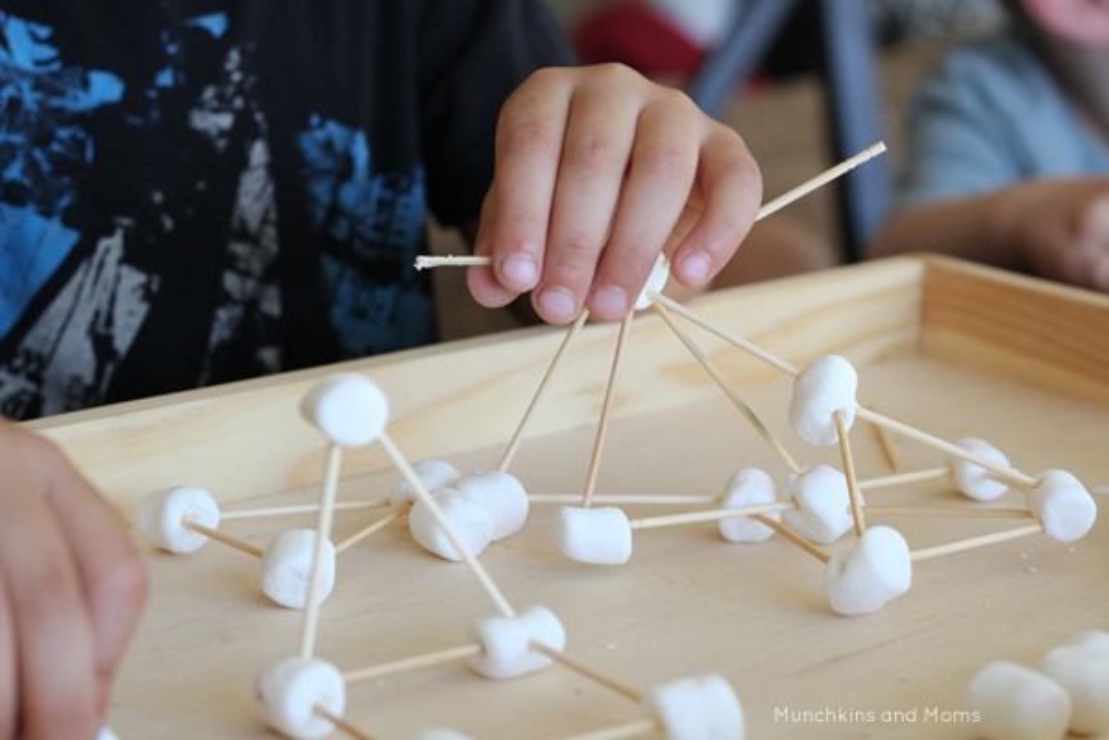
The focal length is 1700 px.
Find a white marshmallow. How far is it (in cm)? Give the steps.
Location: (514, 642)
Edge pixels: (470, 659), (560, 626)
Apparent span = √((560 - 470)² + (659 - 626)²) = 96 px
Real span ≈ 1.5 cm
Distance from the camera = focal length · real span / apparent span = 1700 · 1.5 / 96 = 26.6 cm
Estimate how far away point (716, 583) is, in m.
0.30
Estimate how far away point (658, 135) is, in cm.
34.9
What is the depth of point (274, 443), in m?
0.35
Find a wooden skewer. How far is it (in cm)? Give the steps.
Location: (318, 554)
Edge pixels: (305, 659), (335, 444)
Apparent span = √((335 - 305)² + (659 - 444)²) = 217 px
Real span ≈ 3.3 cm
Distance from the camera = focal length · real span / apparent span = 1700 · 3.3 / 217 = 25.9 cm
